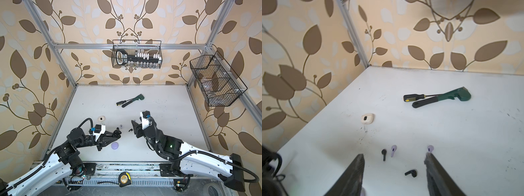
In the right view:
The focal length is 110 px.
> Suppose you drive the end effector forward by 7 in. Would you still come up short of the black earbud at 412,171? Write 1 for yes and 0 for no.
0
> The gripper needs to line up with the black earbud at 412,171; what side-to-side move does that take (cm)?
right 4.9
